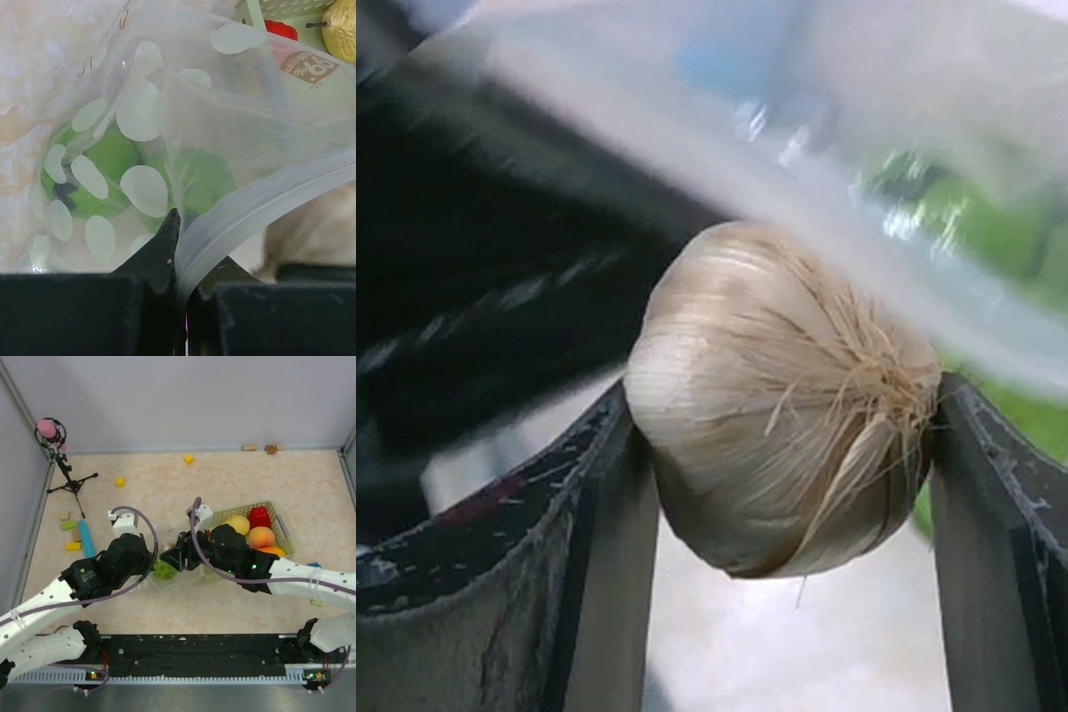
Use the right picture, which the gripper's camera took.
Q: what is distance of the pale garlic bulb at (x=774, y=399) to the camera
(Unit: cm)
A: around 12.2cm
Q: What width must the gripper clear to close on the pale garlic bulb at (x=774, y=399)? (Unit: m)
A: around 0.044m
